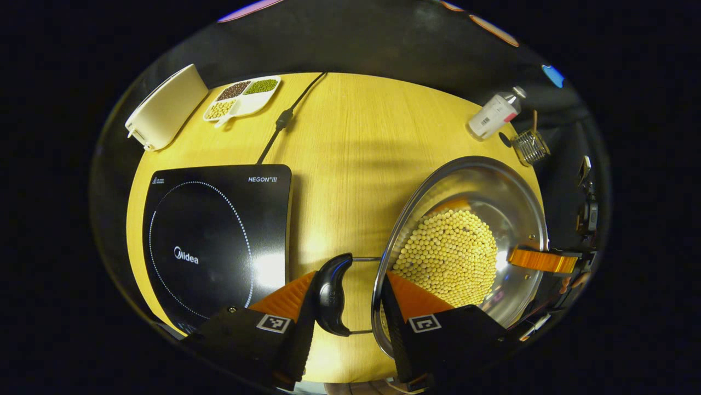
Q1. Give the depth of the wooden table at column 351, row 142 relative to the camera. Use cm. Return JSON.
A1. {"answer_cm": 25.9}

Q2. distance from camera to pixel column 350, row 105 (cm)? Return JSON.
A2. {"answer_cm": 28.1}

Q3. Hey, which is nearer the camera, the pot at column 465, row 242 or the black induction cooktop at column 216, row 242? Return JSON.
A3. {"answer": "black induction cooktop"}

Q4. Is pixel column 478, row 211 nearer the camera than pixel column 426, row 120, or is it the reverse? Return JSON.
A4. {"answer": "pixel column 478, row 211"}

